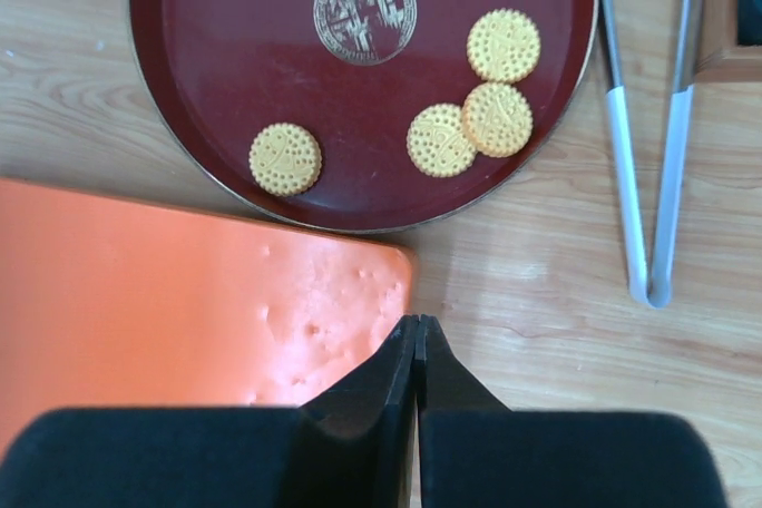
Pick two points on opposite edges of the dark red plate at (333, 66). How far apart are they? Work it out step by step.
Real span ≈ 26.3 cm
Opposite edges: (163, 116), (560, 116)
Span in pixels = 560 − 163 = 397 px
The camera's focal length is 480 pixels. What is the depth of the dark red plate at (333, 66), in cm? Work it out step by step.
Depth = focal length × real span / span in pixels = 480 × 26.3 / 397 = 31.8 cm
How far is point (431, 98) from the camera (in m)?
0.33
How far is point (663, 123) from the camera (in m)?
0.33
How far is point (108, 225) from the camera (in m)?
0.27
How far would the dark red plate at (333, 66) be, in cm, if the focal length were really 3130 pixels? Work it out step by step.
Depth = focal length × real span / span in pixels = 3130 × 26.3 / 397 = 207.4 cm
